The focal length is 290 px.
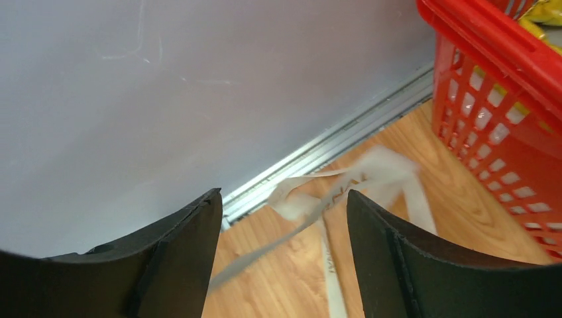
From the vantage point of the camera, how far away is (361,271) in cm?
12.0

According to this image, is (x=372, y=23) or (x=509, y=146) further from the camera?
(x=372, y=23)

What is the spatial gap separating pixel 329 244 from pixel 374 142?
14.1cm

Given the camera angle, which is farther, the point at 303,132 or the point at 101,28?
the point at 303,132

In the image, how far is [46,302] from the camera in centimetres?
4.3

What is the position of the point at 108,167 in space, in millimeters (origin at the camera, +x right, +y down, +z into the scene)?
(-162, 6, 258)

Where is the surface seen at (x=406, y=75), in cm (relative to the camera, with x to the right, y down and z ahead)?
(15.8, -11.3, 37.4)

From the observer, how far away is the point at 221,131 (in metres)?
0.296

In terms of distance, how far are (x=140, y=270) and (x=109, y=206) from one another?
0.297m

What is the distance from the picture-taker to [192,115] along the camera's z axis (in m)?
0.254

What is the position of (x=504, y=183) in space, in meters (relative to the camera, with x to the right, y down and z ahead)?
(0.196, 0.020, 0.254)

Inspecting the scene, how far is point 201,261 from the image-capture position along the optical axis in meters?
0.112

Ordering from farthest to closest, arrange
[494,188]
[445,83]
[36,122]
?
[494,188] → [445,83] → [36,122]

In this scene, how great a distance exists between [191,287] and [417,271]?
0.074 metres

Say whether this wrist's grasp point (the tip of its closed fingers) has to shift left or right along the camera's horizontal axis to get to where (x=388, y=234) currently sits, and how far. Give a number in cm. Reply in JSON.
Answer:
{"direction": "right", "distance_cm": 3.4}

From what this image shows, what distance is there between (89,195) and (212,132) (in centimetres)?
13.4

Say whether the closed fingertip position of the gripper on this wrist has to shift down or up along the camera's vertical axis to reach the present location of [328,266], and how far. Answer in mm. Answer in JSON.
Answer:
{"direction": "down", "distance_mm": 111}

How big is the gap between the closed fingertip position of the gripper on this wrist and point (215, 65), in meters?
0.125

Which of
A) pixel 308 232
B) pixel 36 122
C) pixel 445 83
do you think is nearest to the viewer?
pixel 36 122

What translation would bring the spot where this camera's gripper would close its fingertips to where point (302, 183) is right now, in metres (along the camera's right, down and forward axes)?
(0.023, 0.012, 0.236)

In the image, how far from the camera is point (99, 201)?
296mm

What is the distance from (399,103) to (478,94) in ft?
0.614

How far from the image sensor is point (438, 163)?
339mm

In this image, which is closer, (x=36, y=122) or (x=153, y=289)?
(x=153, y=289)

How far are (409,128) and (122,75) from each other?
315 mm

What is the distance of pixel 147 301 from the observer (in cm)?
6.8

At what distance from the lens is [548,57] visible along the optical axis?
0.113m
